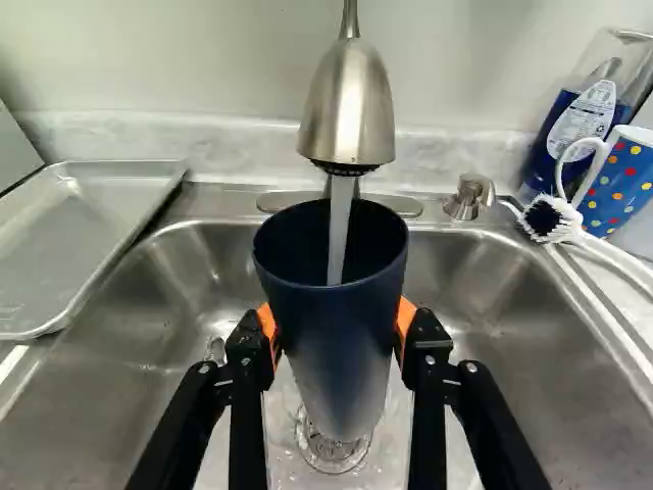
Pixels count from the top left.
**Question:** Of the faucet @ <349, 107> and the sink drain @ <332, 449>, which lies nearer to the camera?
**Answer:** faucet

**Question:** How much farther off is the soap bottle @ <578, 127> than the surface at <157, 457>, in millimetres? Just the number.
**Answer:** 248

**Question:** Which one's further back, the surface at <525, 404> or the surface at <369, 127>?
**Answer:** surface at <525, 404>

